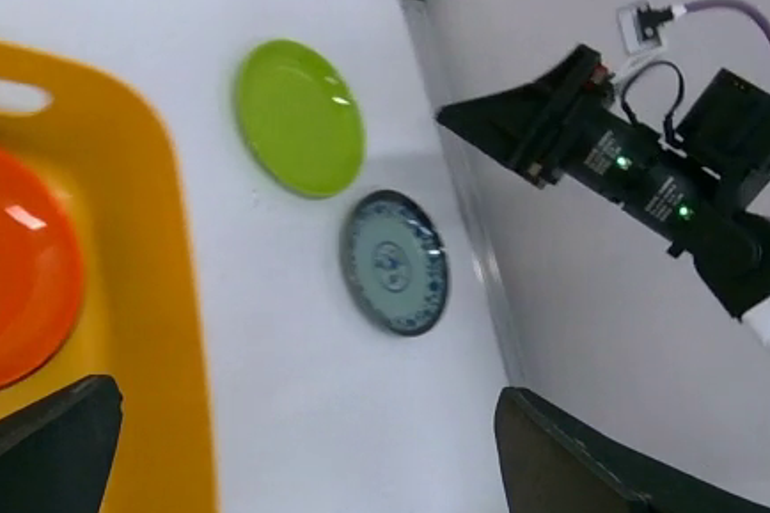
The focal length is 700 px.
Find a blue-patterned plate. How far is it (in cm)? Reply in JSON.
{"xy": [392, 256], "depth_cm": 71.5}
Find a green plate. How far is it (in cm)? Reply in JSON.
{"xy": [298, 114], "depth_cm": 65.8}
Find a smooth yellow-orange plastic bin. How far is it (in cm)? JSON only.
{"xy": [96, 146], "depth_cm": 45.7}
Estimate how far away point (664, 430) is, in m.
0.796
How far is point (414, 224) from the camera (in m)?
0.737
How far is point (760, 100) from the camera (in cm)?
46.3
